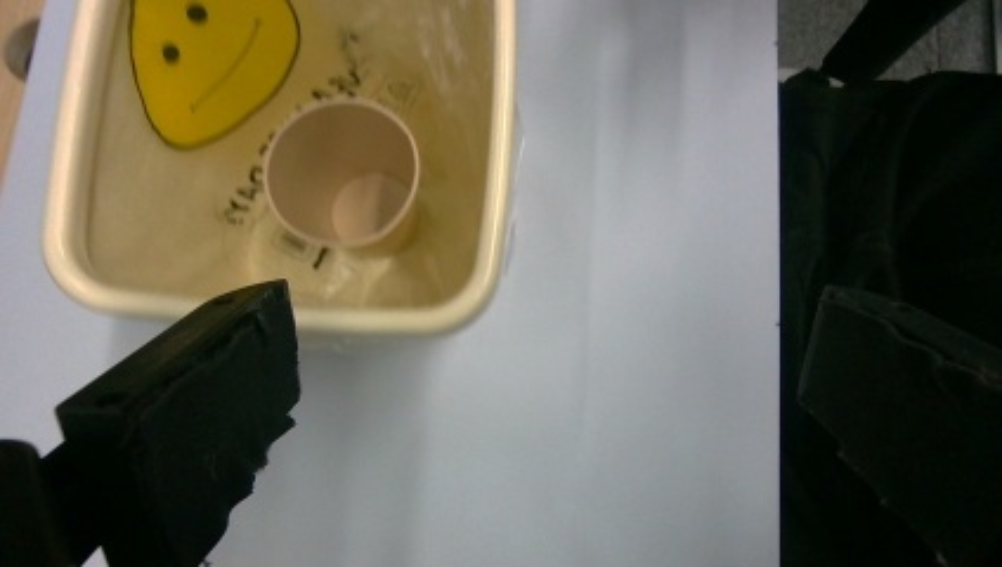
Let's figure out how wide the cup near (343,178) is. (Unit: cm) Something like 8.5 centimeters.
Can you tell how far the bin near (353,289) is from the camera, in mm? It's roughly 316 millimeters from the lens.
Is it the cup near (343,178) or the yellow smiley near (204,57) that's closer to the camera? That's the yellow smiley.
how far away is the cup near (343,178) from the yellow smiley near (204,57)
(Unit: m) The distance is about 0.096 meters.
